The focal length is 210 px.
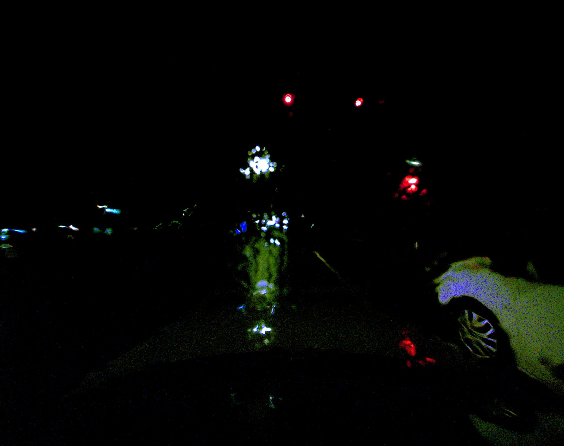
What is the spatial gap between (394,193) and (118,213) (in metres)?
24.5

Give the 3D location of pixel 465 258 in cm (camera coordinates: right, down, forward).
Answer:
(205, 41, 240)

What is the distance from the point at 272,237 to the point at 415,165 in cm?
2145

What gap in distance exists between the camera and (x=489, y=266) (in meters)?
2.16

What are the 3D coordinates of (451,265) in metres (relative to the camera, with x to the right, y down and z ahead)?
(1.93, 0.50, 2.47)

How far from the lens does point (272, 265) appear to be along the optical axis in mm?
7580

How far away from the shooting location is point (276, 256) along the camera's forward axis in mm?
9250

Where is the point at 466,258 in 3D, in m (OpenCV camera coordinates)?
(2.10, 0.42, 2.45)

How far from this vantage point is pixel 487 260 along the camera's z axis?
2.18 metres

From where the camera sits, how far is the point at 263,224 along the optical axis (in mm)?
28482

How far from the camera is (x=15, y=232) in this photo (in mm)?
32512

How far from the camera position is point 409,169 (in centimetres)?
922

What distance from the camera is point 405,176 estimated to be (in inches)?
375

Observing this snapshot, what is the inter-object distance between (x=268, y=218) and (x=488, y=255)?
1053 inches

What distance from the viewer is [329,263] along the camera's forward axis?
778cm
